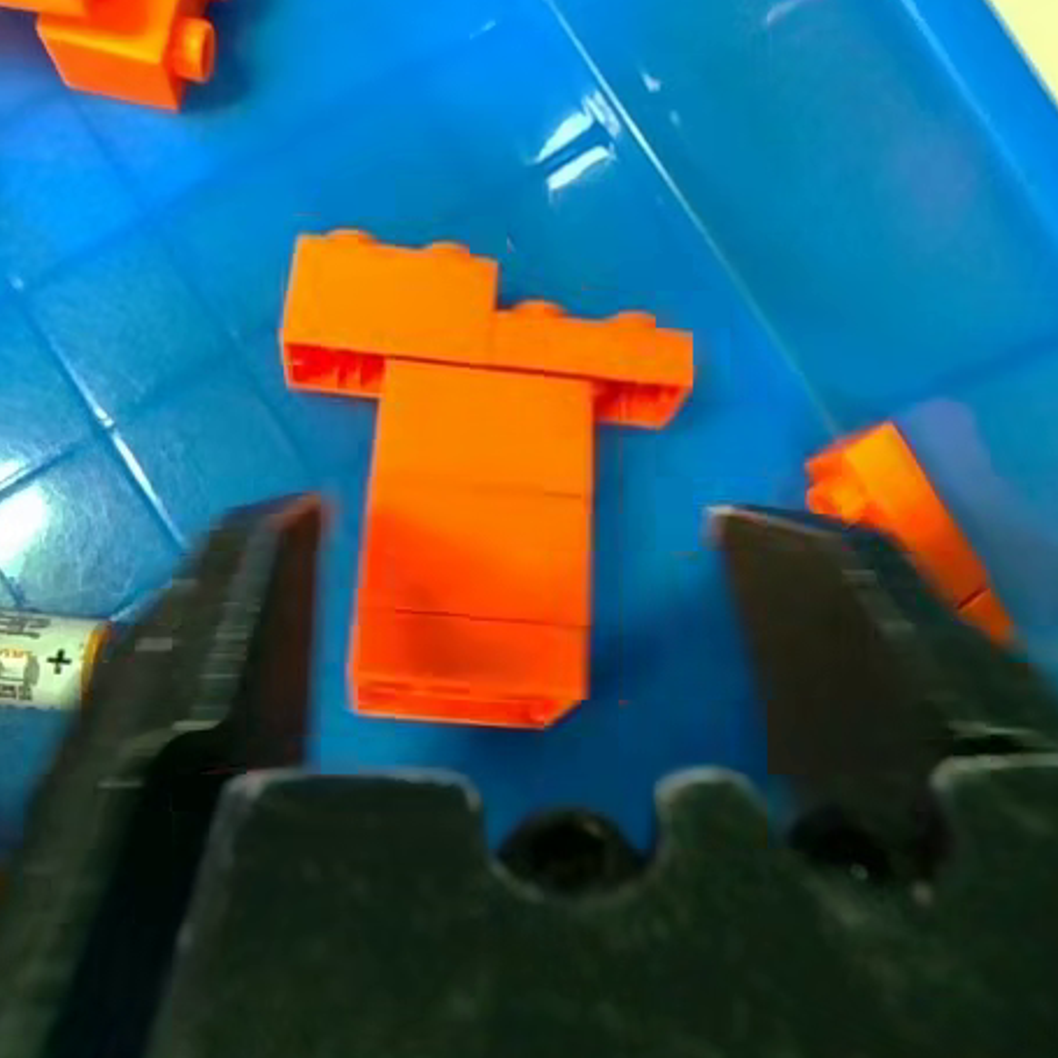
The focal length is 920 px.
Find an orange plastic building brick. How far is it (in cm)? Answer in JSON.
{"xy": [477, 538], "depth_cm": 11.9}
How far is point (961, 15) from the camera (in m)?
0.10
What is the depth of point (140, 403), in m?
0.14
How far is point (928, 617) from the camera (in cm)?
7.4
